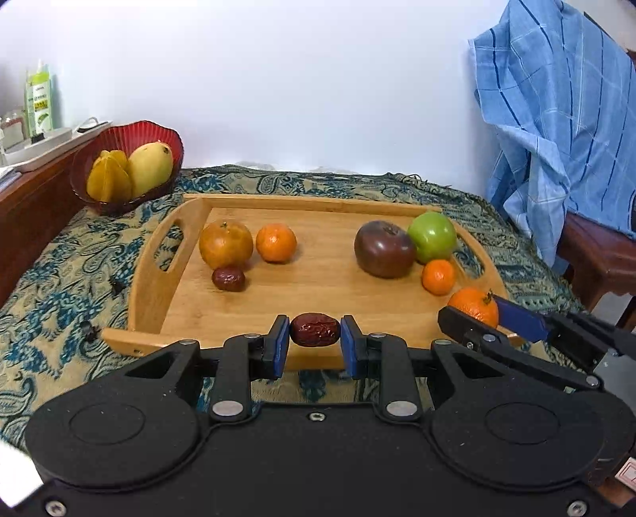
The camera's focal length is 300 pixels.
Operator: Next: the green apple at (432, 236) or the red basket at (131, 137), which is closer to the camera?
Robot: The green apple.
Operator: Report the point-to-point distance between the red basket at (131, 137) and the dark red date at (315, 329).
Robot: About 0.570m.
Operator: How far do you reckon pixel (177, 153) is from the wooden tray at (318, 294)?
Robot: About 0.383m.
Operator: What's the depth to the dark red date at (315, 329)?
Robot: About 0.140m.
Operator: Relative to the mango at (150, 169), how far back does pixel (177, 153) sit?
Robot: About 0.078m.
Operator: Which has the larger distance to the camera, the dark purple fruit at (384, 249) or the star fruit at (108, 181)?
Robot: The star fruit.
Operator: I need the actual distance from the star fruit at (108, 181) to the mango at (150, 169), not the on-screen one.
Robot: About 0.070m.
